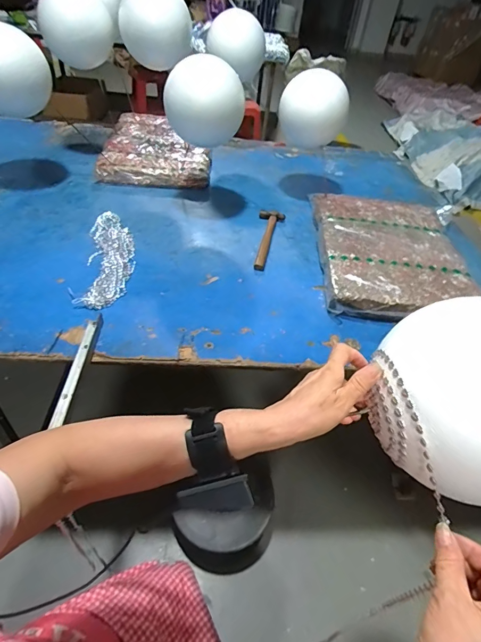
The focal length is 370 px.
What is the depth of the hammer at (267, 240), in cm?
100.9
